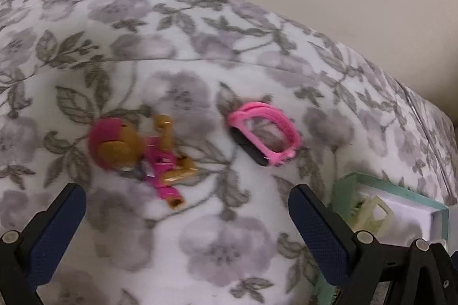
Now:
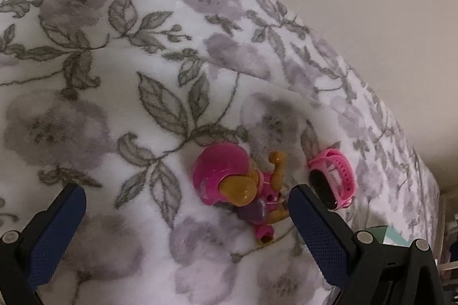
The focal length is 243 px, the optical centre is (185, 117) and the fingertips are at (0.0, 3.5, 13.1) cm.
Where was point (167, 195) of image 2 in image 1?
[80, 171]
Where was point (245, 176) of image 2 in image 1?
[116, 140]
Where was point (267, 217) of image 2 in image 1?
[159, 177]
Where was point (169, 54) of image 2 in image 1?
[76, 65]
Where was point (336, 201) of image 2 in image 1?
[266, 156]
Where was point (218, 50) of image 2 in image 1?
[121, 49]
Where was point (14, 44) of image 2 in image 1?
out of view
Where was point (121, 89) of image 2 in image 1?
[45, 102]
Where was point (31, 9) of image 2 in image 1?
out of view
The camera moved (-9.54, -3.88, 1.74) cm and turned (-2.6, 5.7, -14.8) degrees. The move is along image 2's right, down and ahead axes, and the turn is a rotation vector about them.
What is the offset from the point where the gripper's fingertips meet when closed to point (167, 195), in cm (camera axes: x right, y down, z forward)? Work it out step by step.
In image 1: (80, 171)
Lens distortion: too large to triangulate
Depth by eye ≈ 14.9 cm
Right of the camera ≈ -1.2 cm
Down from the camera ≈ 4.9 cm
Offset = (right, down, depth) − fingertips = (-1.2, 4.9, 14.9) − (0.0, 3.5, 13.1) = (-1.2, 1.4, 1.8) cm
Is that point where the fingertips would close? no
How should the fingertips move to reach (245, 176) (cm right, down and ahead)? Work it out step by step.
In image 1: (116, 140)
Lens distortion: small
Corrected for the turn = (116, 140) rotated by (2.6, -5.7, 14.8) degrees = (87, 107)
Shift in x = 87 − 245 = -158 px
Pixels from centre = 87 − 185 = -98 px
Depth = (focal length × move right − pixels from centre × move ahead) / shift = (243 × (-9.54) − (-98) × 1.74) / (-158) = (-2318.22 − (-170.52)) / (-158) = -2147.7 / (-158) = 13.6 cm
Right of the camera ≈ 3.5 cm
Down from the camera ≈ 3.4 cm
Offset = (right, down, depth) − fingertips = (3.5, 3.4, 13.6) − (0.0, 3.5, 13.1) = (3.5, -0.1, 0.5) cm
Is that point where the fingertips would close? maybe
